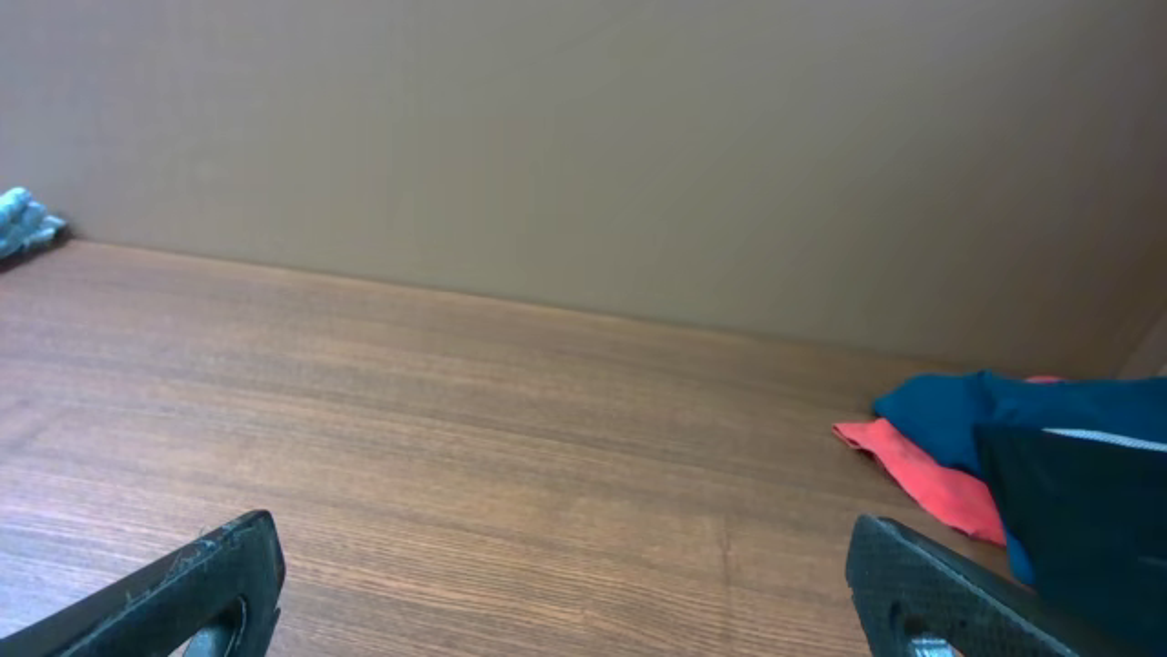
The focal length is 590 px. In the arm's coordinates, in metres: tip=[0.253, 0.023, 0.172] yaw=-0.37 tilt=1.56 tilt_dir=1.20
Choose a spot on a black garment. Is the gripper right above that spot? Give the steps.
Black garment: at (1080, 490)
Going straight down, the gripper lands: below the picture
Offset right in the picture ≈ 0.312 m
Offset up in the picture ≈ 0.203 m
Picture right, in the arm's axes = (cos(yaw), sin(yaw)) = (cos(-0.37), sin(-0.37)) = (0.932, -0.362)
Picture up, in the arm's axes = (-sin(yaw), cos(yaw)) = (0.362, 0.932)
Move = offset right × picture right + offset up × picture up = 0.312 × (0.932, -0.362) + 0.203 × (0.362, 0.932) = (0.364, 0.076) m
Target = tip + move = (0.253, 0.023) + (0.364, 0.076) = (0.617, 0.099) m
Distance to move = √(0.364² + 0.076²) = 0.372 m
Lined up (within 0.02 m)? 0.372 ≥ 0.02, so no
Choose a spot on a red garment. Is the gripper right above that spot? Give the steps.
Red garment: at (954, 495)
Going straight down, the gripper lands: below the picture
Offset right in the picture ≈ 0.272 m
Offset up in the picture ≈ 0.241 m
Picture right, in the arm's axes = (cos(yaw), sin(yaw)) = (cos(-0.37), sin(-0.37)) = (0.932, -0.362)
Picture up, in the arm's axes = (-sin(yaw), cos(yaw)) = (0.362, 0.932)
Move = offset right × picture right + offset up × picture up = 0.272 × (0.932, -0.362) + 0.241 × (0.362, 0.932) = (0.341, 0.126) m
Target = tip + move = (0.253, 0.023) + (0.341, 0.126) = (0.594, 0.149) m
Distance to move = √(0.341² + 0.126²) = 0.364 m
Lined up (within 0.02 m)? 0.364 ≥ 0.02, so no
